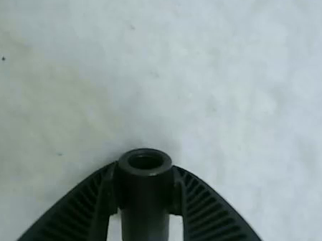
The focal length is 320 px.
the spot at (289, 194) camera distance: 139 mm
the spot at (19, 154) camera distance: 128 mm
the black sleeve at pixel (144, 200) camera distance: 116 mm
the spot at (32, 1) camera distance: 114 mm
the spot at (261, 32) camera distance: 123 mm
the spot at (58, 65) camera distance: 121 mm
